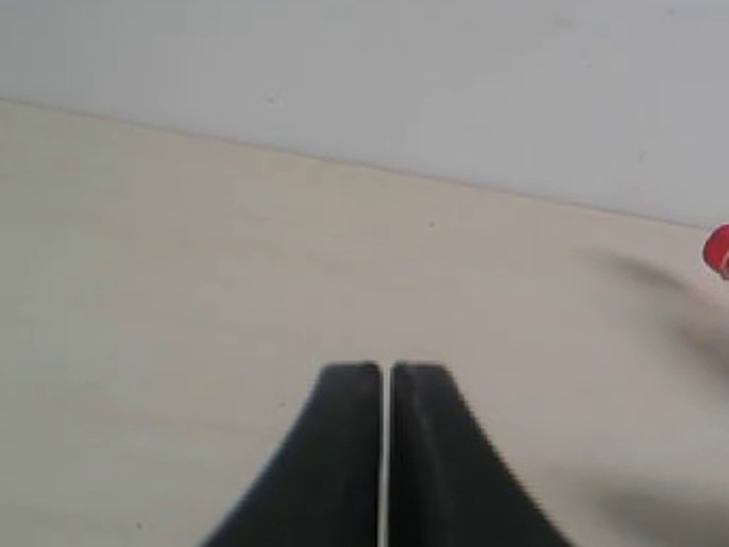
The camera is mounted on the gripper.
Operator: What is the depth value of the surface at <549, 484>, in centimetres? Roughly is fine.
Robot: About 46 centimetres.
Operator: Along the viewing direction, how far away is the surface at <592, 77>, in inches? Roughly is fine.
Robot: About 26 inches.
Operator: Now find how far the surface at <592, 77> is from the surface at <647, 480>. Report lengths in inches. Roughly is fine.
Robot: About 11 inches.
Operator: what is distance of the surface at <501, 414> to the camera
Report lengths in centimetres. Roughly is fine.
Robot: About 50 centimetres.
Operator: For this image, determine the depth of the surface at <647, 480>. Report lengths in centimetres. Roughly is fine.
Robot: About 48 centimetres.
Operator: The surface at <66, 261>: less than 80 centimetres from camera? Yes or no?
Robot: Yes.
